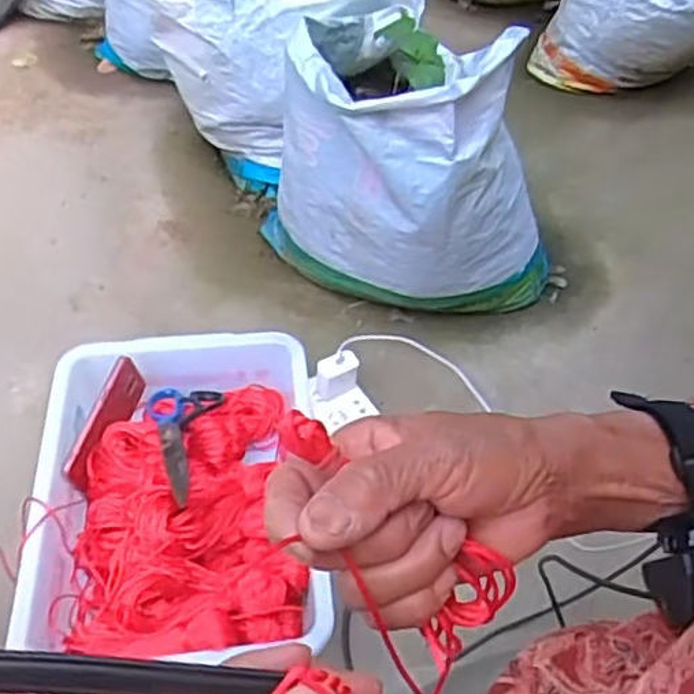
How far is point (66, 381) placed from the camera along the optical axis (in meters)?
0.993

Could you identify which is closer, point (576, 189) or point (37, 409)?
point (37, 409)

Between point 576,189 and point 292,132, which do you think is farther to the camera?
point 576,189

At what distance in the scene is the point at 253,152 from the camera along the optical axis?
1358mm

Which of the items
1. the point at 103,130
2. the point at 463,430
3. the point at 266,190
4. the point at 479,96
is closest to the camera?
the point at 463,430

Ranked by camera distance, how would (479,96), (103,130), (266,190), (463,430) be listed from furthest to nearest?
1. (103,130)
2. (266,190)
3. (479,96)
4. (463,430)

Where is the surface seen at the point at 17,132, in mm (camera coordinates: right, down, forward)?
(-632, -415, 1511)

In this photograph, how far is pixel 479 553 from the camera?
0.325 meters

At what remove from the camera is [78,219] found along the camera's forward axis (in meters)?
1.331

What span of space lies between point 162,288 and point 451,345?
45.5 cm

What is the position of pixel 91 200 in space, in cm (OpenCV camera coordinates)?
(-44.6, -25.7, 137.2)

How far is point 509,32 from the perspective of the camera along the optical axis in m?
0.957

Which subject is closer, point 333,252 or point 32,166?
point 333,252

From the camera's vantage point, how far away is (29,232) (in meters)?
1.303

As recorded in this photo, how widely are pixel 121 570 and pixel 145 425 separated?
19.2cm

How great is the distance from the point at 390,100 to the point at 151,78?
0.899 meters

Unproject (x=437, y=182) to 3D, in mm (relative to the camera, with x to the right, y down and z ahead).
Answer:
(112, -204, 944)

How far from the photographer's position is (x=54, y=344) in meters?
1.125

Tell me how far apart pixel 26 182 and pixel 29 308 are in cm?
33.5

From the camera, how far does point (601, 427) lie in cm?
34.9

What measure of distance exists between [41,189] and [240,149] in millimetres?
353

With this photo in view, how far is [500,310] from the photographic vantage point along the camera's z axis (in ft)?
3.926

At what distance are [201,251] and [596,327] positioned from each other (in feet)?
2.123
